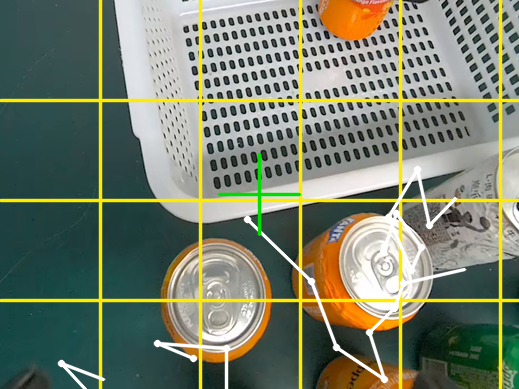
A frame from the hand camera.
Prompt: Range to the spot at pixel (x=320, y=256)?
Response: 24.2 cm.

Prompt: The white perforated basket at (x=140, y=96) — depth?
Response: 24.7 cm.

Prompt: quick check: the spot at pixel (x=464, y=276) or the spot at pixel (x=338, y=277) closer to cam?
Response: The spot at pixel (x=338, y=277).

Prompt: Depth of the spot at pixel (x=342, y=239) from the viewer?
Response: 22.9 cm.

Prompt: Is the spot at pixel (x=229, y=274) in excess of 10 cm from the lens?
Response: Yes.

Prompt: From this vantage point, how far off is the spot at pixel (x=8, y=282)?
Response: 30.2 cm.

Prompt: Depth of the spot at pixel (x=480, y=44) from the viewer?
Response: 36.7 cm.

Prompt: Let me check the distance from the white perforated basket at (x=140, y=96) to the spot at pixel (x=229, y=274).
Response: 12.5 cm.

